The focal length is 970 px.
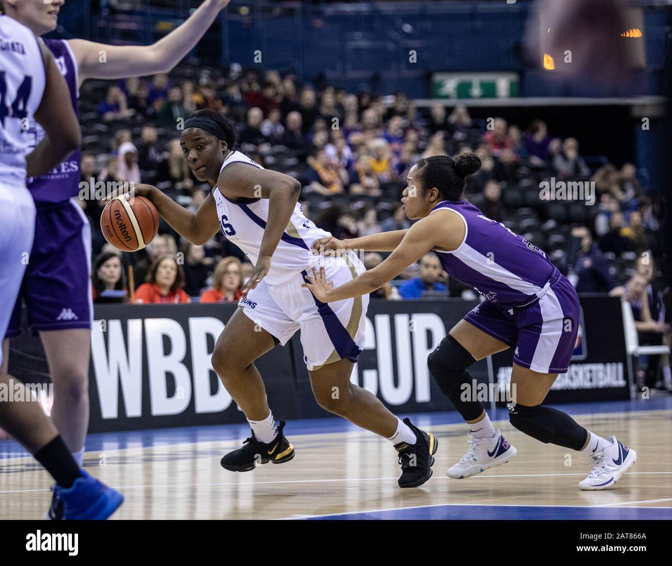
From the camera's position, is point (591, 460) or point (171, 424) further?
point (171, 424)

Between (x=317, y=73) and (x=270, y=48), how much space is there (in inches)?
47.0

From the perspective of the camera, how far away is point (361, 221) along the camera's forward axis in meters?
13.2

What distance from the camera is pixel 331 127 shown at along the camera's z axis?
639 inches

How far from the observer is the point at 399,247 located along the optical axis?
4848mm

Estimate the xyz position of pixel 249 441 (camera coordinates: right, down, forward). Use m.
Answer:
(-0.49, 0.89, 5.45)

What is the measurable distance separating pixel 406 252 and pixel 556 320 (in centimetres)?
91

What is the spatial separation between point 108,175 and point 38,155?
803 centimetres

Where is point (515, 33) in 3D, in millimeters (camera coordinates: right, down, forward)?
(4041, -5611, 21812)

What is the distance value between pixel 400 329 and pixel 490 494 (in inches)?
199

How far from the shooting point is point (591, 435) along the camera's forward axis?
17.0ft

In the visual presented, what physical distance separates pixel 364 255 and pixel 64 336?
7266 millimetres

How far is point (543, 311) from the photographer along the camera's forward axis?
16.6ft

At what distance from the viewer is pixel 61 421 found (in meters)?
3.74

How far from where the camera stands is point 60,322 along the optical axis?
362 centimetres

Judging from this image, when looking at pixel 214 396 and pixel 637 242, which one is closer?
pixel 214 396

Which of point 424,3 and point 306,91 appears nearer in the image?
point 306,91

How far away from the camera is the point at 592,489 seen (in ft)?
16.6

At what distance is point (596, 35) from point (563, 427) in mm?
8943

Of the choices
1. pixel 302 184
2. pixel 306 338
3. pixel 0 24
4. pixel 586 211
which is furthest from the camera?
pixel 586 211

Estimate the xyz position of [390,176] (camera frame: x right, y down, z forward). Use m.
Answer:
(0.90, -1.75, 15.93)

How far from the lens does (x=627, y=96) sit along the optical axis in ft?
71.6

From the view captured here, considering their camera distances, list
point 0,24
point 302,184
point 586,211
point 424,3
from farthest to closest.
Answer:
point 424,3, point 586,211, point 302,184, point 0,24
